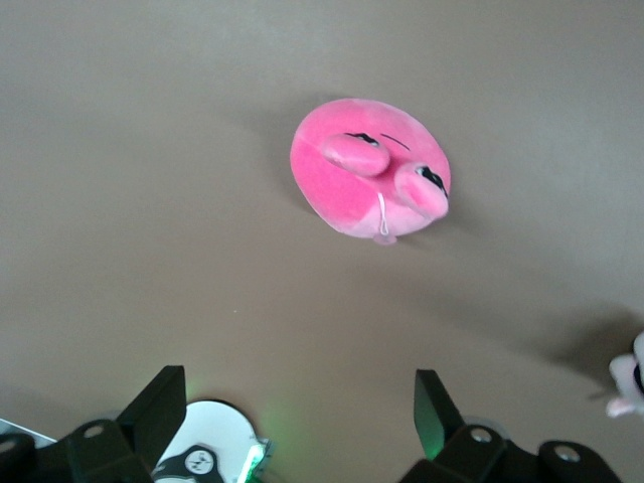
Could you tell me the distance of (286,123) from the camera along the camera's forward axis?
49.7 cm

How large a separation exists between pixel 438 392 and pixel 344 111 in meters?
0.34

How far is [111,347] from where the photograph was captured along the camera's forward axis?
25.35 inches

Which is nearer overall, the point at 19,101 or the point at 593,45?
the point at 593,45

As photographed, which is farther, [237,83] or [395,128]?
[237,83]

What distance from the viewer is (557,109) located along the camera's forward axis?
458 mm

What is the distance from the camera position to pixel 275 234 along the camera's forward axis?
54.8 cm

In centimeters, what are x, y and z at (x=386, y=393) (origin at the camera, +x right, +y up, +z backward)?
(9.8, -23.4, -61.4)

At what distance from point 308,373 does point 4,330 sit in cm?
52.3

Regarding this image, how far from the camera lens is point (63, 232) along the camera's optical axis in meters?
0.58

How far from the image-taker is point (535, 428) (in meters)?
0.61

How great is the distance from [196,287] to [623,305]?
0.60 meters

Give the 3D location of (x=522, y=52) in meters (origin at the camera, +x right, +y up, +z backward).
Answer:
(0.227, 0.221, -0.443)

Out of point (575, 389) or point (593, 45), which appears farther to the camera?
point (575, 389)

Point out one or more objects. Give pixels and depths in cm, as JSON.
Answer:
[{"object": "blob", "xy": [367, 168], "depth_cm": 33.3}]

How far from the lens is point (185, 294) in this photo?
1.952ft

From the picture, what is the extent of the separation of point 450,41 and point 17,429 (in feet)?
3.16

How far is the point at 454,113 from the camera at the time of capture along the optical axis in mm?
472
